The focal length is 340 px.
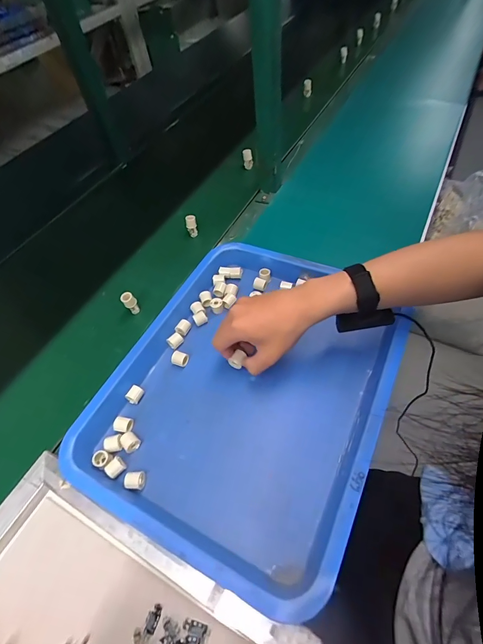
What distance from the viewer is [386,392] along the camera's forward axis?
43.4cm

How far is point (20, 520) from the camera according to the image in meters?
0.394

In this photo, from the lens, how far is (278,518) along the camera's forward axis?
15.66 inches

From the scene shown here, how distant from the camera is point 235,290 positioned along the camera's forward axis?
56.1 centimetres

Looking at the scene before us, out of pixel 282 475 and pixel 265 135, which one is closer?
pixel 282 475

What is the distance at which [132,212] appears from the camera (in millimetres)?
1008

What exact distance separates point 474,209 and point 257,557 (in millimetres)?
1252

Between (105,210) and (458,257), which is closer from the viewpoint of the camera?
(458,257)

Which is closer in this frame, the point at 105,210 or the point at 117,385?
the point at 117,385

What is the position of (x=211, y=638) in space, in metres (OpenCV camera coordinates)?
(-0.029, 0.303, 0.324)

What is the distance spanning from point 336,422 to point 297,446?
6.2cm

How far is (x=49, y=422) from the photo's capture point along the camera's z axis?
0.635 meters

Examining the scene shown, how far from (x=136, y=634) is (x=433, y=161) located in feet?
4.542

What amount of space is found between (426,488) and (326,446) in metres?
0.236

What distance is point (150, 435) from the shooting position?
1.473 feet

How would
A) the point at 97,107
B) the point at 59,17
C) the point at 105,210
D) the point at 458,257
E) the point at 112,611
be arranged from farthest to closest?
the point at 105,210 > the point at 97,107 > the point at 59,17 > the point at 458,257 > the point at 112,611

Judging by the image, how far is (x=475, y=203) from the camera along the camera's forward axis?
1149 millimetres

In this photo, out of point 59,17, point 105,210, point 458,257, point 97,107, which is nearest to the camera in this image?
point 458,257

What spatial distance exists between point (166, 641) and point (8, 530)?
21.5cm

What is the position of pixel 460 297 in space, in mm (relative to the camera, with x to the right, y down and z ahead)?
(270, -31, 419)

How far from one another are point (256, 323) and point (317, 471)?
20.8cm

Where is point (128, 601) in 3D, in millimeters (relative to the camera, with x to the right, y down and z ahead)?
(-117, 289, 351)

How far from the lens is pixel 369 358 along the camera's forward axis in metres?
0.476
